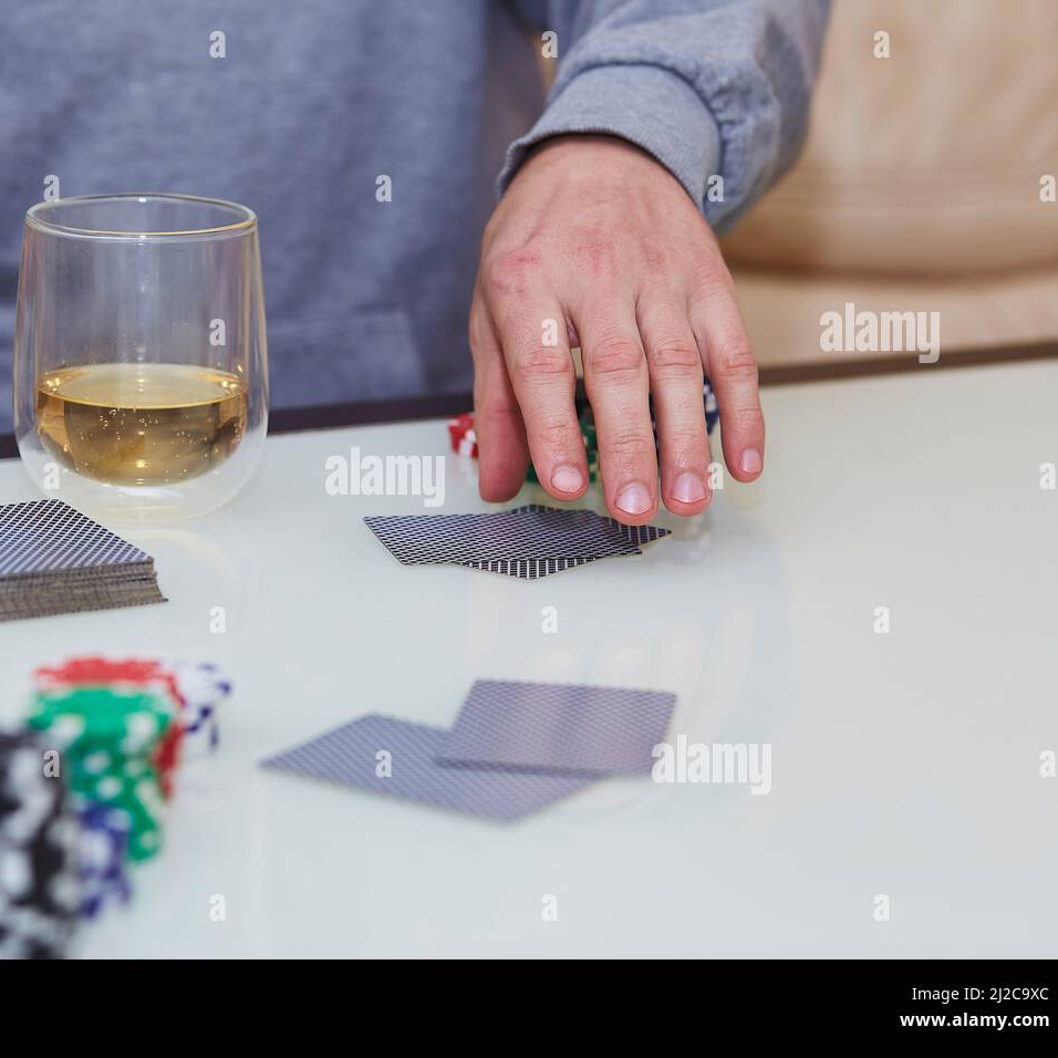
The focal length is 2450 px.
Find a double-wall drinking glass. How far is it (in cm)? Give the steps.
Position in the image: (139, 353)
Edge pixels: (136, 195), (148, 520)
Span in the image = √((148 - 136)² + (520 - 195)²) = 325 px
Physical span ≈ 12.4 cm
Distance from the camera = focal length × physical span / span in the image = 2450 × 12.4 / 325 = 93.5 cm
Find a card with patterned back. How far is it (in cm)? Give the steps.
Position in the image: (419, 771)
Edge pixels: (265, 760), (584, 786)
Span in the image = √((584 - 265)² + (786 - 760)²) = 320 px
Physical span ≈ 9.5 cm
Distance from the camera = focal length × physical span / span in the image = 2450 × 9.5 / 320 = 72.7 cm
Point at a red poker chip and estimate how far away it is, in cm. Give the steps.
Position in the image: (110, 675)
Edge pixels: (35, 671), (174, 678)
Span in the image = √((174 - 35)² + (678 - 671)²) = 139 px
Physical span ≈ 3.9 cm
Distance from the camera = focal length × physical span / span in the image = 2450 × 3.9 / 139 = 68.7 cm
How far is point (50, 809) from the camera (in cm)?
61.7
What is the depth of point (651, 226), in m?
1.009
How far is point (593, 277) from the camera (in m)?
0.978
